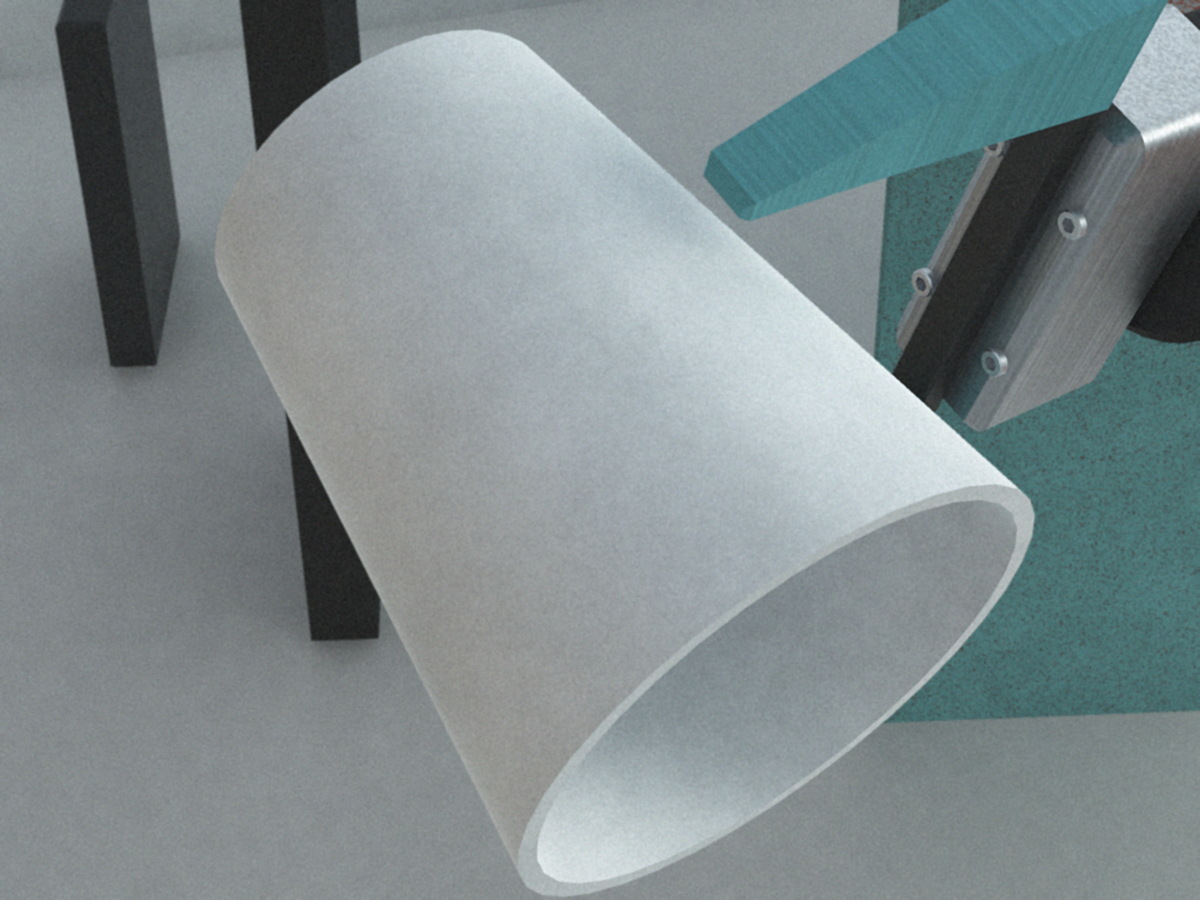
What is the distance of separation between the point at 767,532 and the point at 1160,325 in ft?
0.479

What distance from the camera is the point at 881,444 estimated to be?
29.7cm

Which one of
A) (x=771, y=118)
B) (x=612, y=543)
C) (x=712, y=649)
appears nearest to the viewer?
(x=612, y=543)

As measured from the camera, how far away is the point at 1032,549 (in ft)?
5.838

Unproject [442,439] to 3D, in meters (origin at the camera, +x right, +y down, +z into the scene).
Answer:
(-0.021, -0.001, 0.307)

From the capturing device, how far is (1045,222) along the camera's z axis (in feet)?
1.221

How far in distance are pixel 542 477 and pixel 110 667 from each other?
67.07 inches

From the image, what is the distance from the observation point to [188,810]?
71.33 inches

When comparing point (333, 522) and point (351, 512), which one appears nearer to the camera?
point (351, 512)

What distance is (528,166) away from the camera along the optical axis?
0.323 m

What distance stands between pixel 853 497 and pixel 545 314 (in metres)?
0.049

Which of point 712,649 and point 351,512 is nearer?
point 351,512

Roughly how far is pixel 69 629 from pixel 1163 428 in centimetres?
91.4

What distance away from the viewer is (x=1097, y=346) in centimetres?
40.6

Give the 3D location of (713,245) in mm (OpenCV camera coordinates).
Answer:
(16, -28, 321)

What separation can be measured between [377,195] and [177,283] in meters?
2.132

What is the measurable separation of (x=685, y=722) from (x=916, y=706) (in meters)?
1.541

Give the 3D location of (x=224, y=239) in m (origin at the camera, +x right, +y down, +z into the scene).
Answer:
(-0.055, -0.031, 0.344)

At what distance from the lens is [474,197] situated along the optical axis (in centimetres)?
31.9

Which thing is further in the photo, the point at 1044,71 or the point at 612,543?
the point at 1044,71

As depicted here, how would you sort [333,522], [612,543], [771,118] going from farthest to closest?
[333,522] > [771,118] > [612,543]

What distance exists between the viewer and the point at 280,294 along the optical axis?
332 mm

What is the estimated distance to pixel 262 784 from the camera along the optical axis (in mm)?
1833
